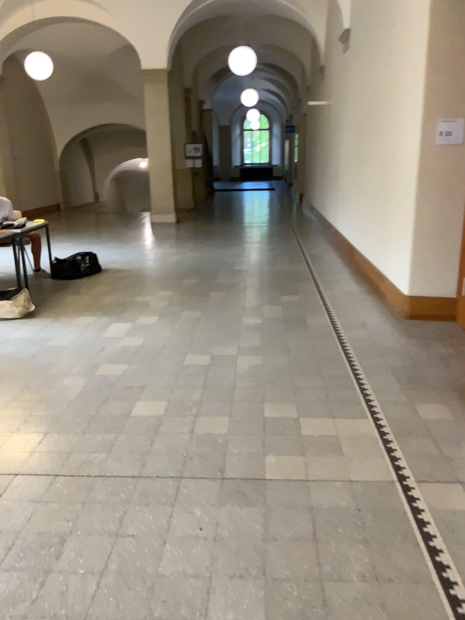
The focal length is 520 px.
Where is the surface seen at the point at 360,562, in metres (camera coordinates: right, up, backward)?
(0.48, -0.94, -1.97)

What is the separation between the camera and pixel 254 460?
2629 mm

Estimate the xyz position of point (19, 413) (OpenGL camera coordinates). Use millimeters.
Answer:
(-1267, -618, -3120)

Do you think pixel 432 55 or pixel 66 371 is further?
pixel 432 55

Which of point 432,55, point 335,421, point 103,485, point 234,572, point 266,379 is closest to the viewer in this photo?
point 234,572

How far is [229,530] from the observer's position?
2145 millimetres

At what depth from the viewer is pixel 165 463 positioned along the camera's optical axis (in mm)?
2616

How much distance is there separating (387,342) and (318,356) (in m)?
0.66

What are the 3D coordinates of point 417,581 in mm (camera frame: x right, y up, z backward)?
(657, -966, -1870)

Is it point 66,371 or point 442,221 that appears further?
point 442,221

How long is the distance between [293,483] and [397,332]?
7.66 ft

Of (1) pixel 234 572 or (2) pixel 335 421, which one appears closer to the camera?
(1) pixel 234 572

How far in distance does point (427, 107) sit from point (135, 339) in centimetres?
310

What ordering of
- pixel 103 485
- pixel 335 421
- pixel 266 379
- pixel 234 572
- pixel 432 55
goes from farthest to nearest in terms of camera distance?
pixel 432 55
pixel 266 379
pixel 335 421
pixel 103 485
pixel 234 572

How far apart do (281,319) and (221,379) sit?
134 centimetres

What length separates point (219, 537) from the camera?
2102mm

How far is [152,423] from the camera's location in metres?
3.00

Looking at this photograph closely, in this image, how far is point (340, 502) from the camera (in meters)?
2.30

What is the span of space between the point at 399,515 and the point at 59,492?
4.94 feet

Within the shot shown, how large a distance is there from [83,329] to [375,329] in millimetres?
2519

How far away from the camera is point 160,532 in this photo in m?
2.13

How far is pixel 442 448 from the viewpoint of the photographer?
271cm

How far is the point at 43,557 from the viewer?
79.1 inches
